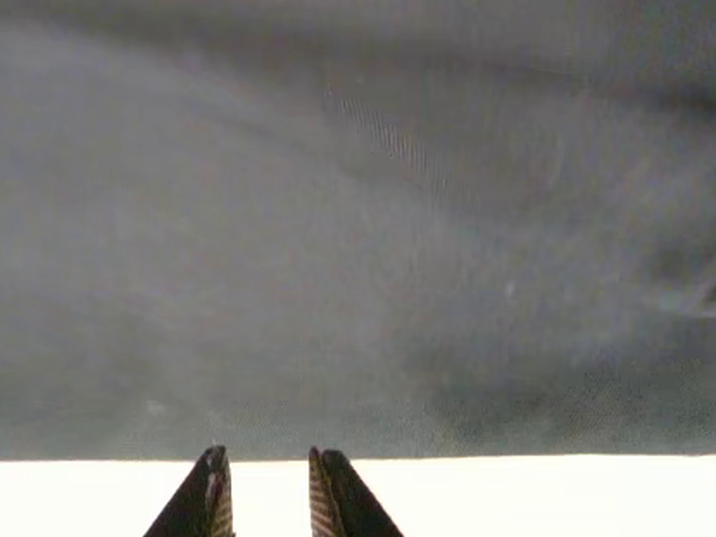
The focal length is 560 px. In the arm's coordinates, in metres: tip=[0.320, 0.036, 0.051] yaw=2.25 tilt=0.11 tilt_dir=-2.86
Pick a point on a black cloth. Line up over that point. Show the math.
Black cloth: pixel (382, 208)
Where the gripper would land: (274, 319)
Offset right in the picture: about 0.028 m
Offset up in the picture: about 0.031 m
Picture right, in the arm's axes = (cos(yaw), sin(yaw)) = (cos(2.25), sin(2.25)) = (-0.628, 0.778)
Picture up, in the arm's axes = (-sin(yaw), cos(yaw)) = (-0.778, -0.628)
Move = offset right * picture right + offset up * picture up = 0.028 * (-0.628, 0.778) + 0.031 * (-0.778, -0.628) = (-0.042, 0.002) m
New position = tip + move = (0.320, 0.036) + (-0.042, 0.002) = (0.278, 0.038) m
Length of the move = sqrt((-0.042)^2 + 0.002^2) = 0.042 m
Lined up already (within 0.02 m)? 0.042 >= 0.02, so no
